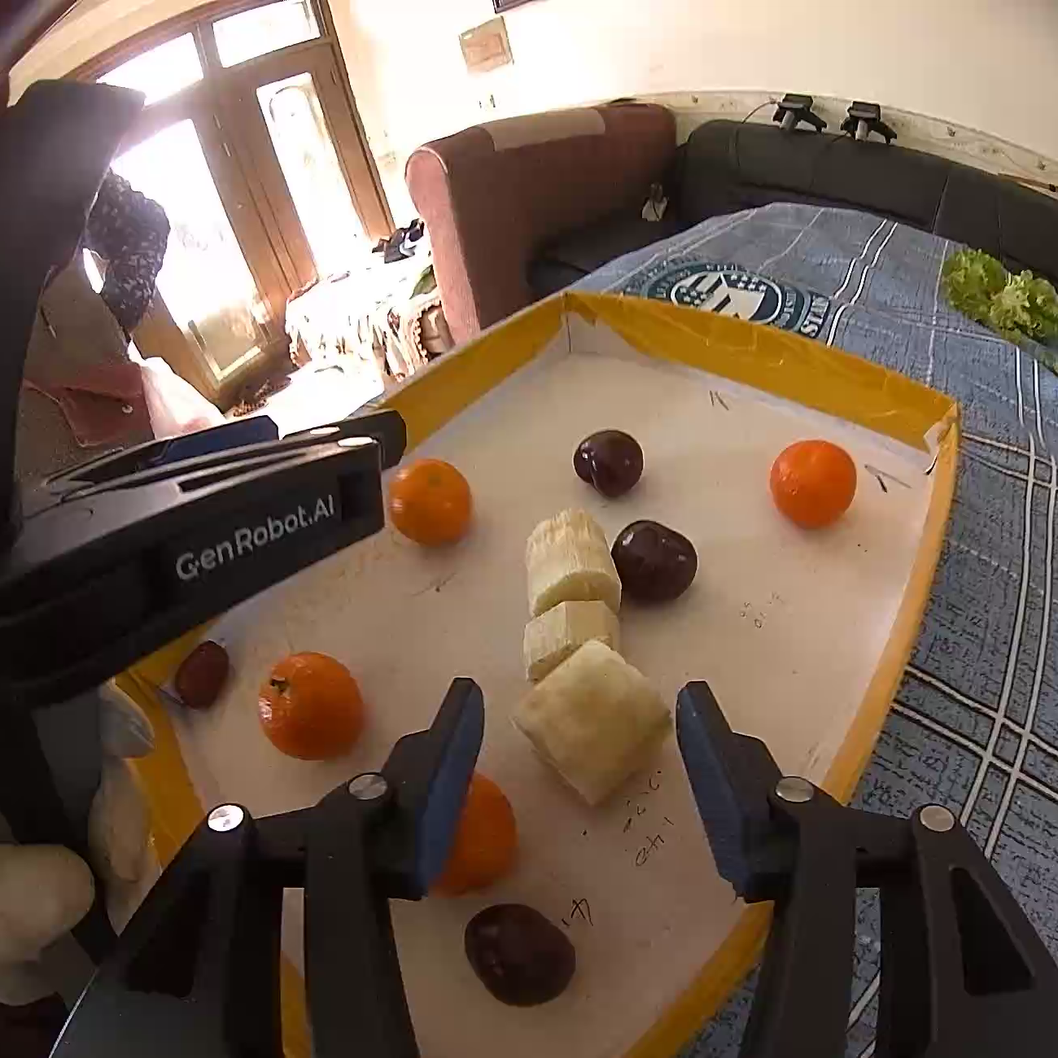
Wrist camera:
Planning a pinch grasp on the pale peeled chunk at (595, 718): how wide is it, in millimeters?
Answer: around 32 mm
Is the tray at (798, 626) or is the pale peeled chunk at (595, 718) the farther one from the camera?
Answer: the tray
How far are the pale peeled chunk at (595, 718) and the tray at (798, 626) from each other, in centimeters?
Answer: around 8.4 cm
